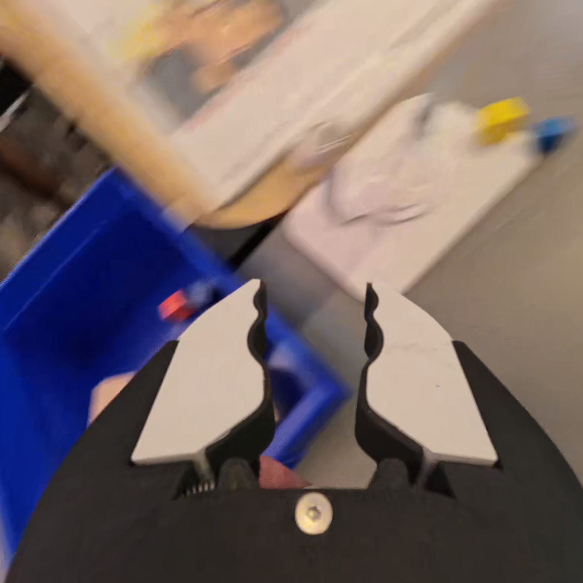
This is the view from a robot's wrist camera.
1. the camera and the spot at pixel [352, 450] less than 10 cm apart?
Nope
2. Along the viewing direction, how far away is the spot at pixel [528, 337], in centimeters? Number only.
22.7
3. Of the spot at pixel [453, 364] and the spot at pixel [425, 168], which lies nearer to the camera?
spot at pixel [453, 364]
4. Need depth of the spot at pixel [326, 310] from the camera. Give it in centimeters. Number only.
30.7
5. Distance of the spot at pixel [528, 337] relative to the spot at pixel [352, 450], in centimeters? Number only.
17.5
